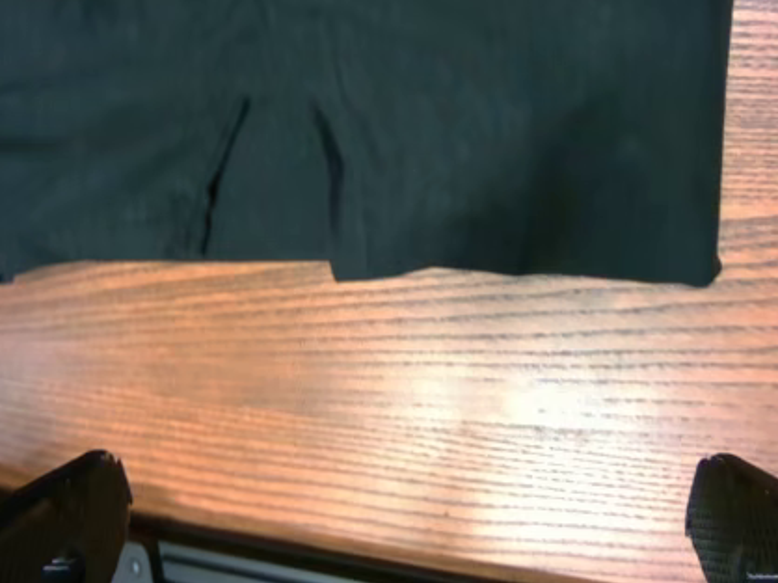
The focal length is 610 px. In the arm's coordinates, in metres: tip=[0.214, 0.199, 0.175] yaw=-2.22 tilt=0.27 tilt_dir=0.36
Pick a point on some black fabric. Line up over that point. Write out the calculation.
Black fabric: at (386, 101)
Spot straight below the gripper: (506, 228)
Offset right in the picture ≈ -0.053 m
Offset up in the picture ≈ 0.054 m
Picture right, in the arm's axes = (cos(yaw), sin(yaw)) = (cos(-2.22), sin(-2.22)) = (-0.605, -0.797)
Picture up, in the arm's axes = (-sin(yaw), cos(yaw)) = (0.797, -0.605)
Move = offset right × picture right + offset up × picture up = -0.053 × (-0.605, -0.797) + 0.054 × (0.797, -0.605) = (0.075, 0.010) m
Target = tip + move = (0.214, 0.199) + (0.075, 0.010) = (0.289, 0.209) m
Distance to move = √(0.075² + 0.010²) = 0.076 m
Lined up to begin with (within 0.02 m)? 0.076 ≥ 0.02, so no
